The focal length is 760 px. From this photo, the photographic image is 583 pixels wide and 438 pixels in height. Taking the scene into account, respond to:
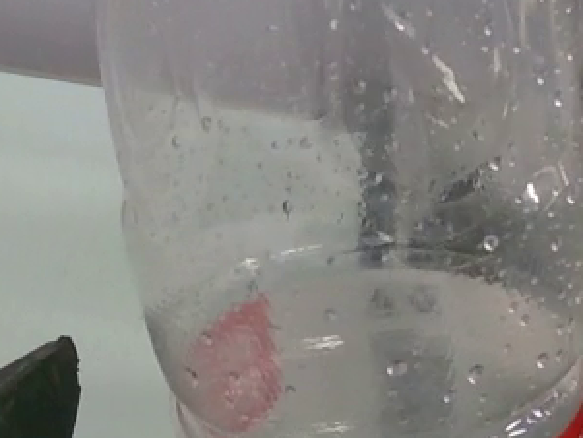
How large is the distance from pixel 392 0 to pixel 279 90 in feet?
0.05

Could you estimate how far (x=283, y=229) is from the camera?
0.268ft

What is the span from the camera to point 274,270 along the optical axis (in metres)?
0.08

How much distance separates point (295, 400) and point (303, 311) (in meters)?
0.01

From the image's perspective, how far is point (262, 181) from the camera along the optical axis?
81mm

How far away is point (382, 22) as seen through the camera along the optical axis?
0.08 m

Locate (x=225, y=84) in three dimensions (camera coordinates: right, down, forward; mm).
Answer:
(-7, -14, 80)

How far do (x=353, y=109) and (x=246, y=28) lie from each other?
0.54 inches

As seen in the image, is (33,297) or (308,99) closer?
(308,99)

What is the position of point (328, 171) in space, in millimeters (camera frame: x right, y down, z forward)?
(4, -5, 81)

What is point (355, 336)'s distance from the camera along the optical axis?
0.271 feet

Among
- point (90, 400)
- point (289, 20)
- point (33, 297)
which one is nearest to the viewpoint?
point (289, 20)

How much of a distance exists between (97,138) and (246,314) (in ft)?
2.14

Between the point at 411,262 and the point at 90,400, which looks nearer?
the point at 411,262

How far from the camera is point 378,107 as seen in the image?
0.08 metres

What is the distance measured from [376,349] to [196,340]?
0.81 inches

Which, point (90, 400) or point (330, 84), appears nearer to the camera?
point (330, 84)

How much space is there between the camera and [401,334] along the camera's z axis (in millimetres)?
84

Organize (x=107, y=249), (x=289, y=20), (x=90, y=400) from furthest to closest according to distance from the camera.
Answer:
(x=107, y=249), (x=90, y=400), (x=289, y=20)

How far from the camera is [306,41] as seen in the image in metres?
0.08

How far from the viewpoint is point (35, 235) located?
2.016ft

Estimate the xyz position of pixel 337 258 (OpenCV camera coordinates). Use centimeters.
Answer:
(0.5, 0.4, 8.2)
